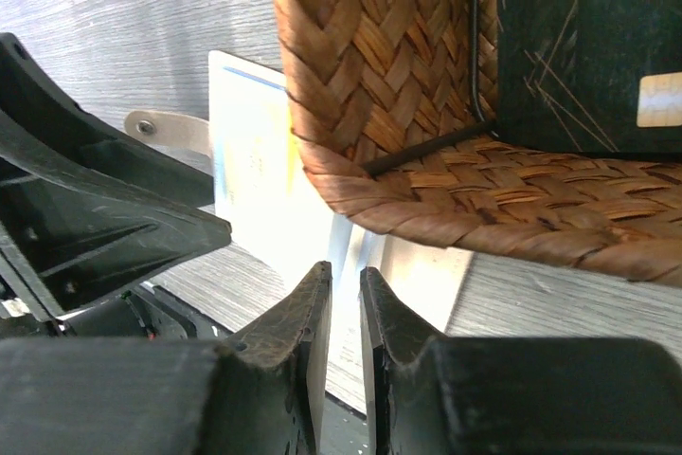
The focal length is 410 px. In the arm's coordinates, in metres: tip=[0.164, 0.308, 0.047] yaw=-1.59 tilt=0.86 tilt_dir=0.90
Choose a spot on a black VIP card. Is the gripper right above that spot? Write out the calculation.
Black VIP card: at (625, 73)
Going straight down, the gripper lands at: (397, 247)
Error right in the picture ~ 0.069 m
Error up in the picture ~ 0.071 m
Picture right, in the arm's axes = (cos(yaw), sin(yaw)) = (cos(-1.59), sin(-1.59)) = (-0.019, -1.000)
Picture up, in the arm's axes = (-sin(yaw), cos(yaw)) = (1.000, -0.019)
Move = error right * picture right + error up * picture up = 0.069 * (-0.019, -1.000) + 0.071 * (1.000, -0.019) = (0.070, -0.070) m
Goal = tip + move = (0.164, 0.308) + (0.070, -0.070) = (0.234, 0.238) m
Distance to move = sqrt(0.070**2 + (-0.070)**2) = 0.099 m
Lined up (within 0.02 m)? 0.099 >= 0.02, so no
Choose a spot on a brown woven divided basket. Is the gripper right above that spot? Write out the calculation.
Brown woven divided basket: at (644, 222)
Going straight down, the gripper lands at: (397, 247)
Error right in the picture ~ 0.085 m
Error up in the picture ~ 0.054 m
Picture right, in the arm's axes = (cos(yaw), sin(yaw)) = (cos(-1.59), sin(-1.59)) = (-0.019, -1.000)
Picture up, in the arm's axes = (-sin(yaw), cos(yaw)) = (1.000, -0.019)
Move = error right * picture right + error up * picture up = 0.085 * (-0.019, -1.000) + 0.054 * (1.000, -0.019) = (0.052, -0.086) m
Goal = tip + move = (0.164, 0.308) + (0.052, -0.086) = (0.216, 0.222) m
Distance to move = sqrt(0.052**2 + (-0.086)**2) = 0.100 m
Lined up (within 0.02 m)? 0.100 >= 0.02, so no
